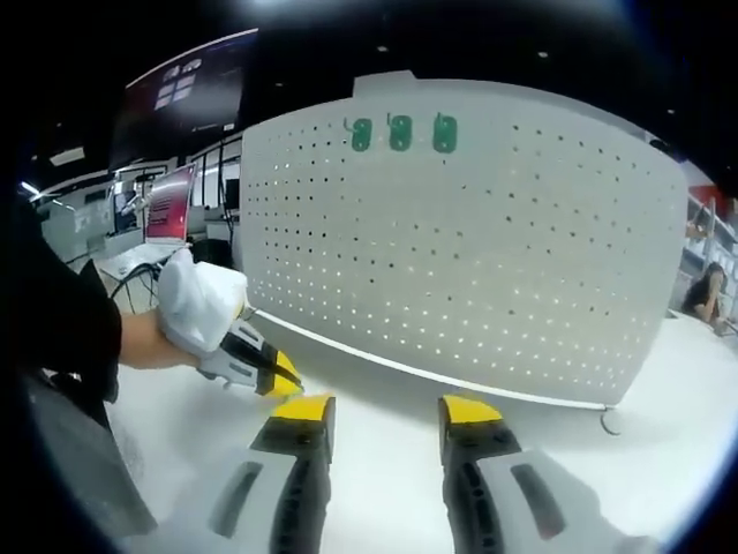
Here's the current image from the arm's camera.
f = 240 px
Between the spot at (201,237) and the table at (381,444), the nearer to the camera turns out to be the table at (381,444).
The distance of the pegboard at (484,242) from the table at (381,444) is about 24.4 cm.
The depth of the spot at (317,275) is 35.4 cm.
The camera depth at the pegboard at (484,242) is 24.6 cm.
Comparing how far the spot at (363,151) and the spot at (206,150) are from the camera, the nearer is the spot at (363,151).
How much farther the spot at (262,150) is than the spot at (559,292) from the camera: 11.2 cm.
